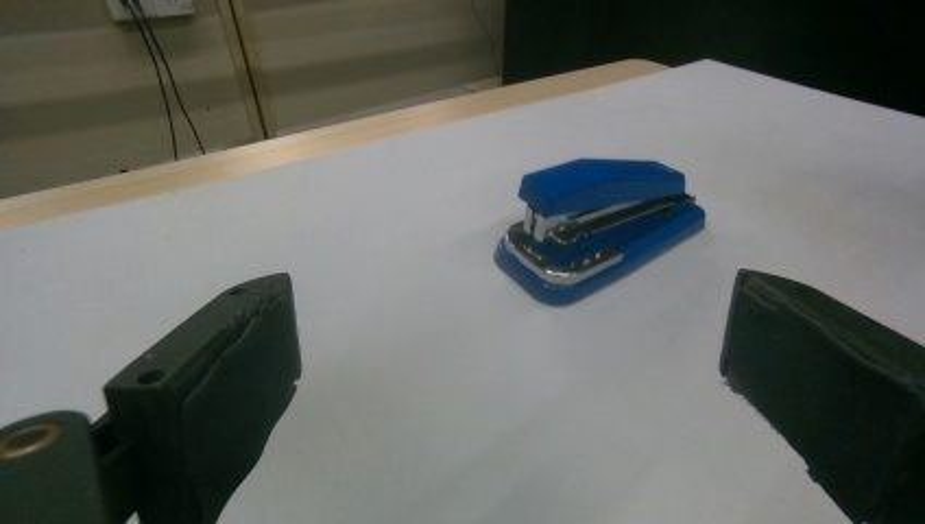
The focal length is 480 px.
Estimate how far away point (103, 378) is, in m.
0.204
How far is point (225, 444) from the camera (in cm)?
6.8
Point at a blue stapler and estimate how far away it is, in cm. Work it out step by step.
Position in the image: (611, 210)
Edge pixels: (500, 268), (670, 170)
Size in the image = √((670 − 500)² + (268 − 170)²) = 196 px
Actual size ≈ 11.3 cm
Distance = focal length × actual size / size in the image = 480 × 11.3 / 196 = 27.7 cm
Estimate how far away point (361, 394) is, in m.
0.200
